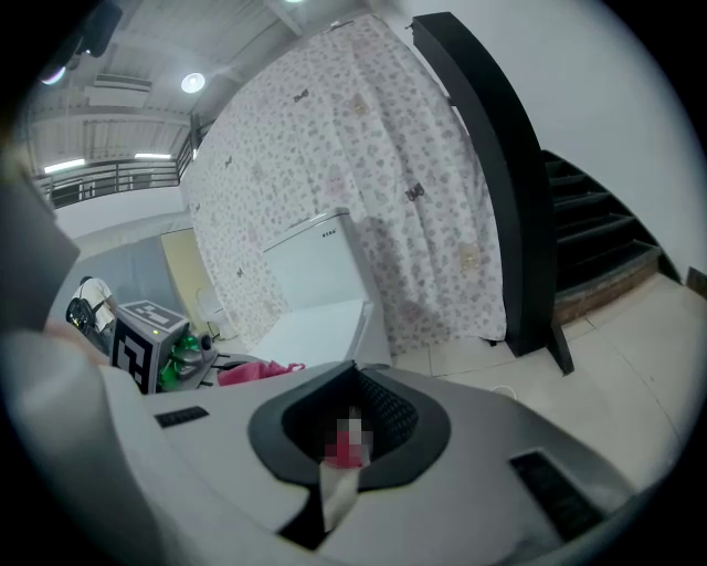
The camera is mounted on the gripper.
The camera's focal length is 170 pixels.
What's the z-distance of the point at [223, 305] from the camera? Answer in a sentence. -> The point at [223, 305] has a depth from the camera of 121.9 cm.
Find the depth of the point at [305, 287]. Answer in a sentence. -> The distance from the camera to the point at [305, 287] is 58.7 cm.
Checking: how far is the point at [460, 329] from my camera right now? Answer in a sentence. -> In camera coordinates, the point at [460, 329] has a depth of 71.2 cm.
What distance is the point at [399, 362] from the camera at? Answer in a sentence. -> The estimated depth of the point at [399, 362] from the camera is 73.8 cm.
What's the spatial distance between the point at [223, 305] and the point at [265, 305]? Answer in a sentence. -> A straight line from the point at [223, 305] to the point at [265, 305] would be 58.4 cm long.
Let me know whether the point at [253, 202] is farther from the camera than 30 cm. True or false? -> True.
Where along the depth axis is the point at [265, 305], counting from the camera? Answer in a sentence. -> By my estimate, the point at [265, 305] is 102.2 cm from the camera.
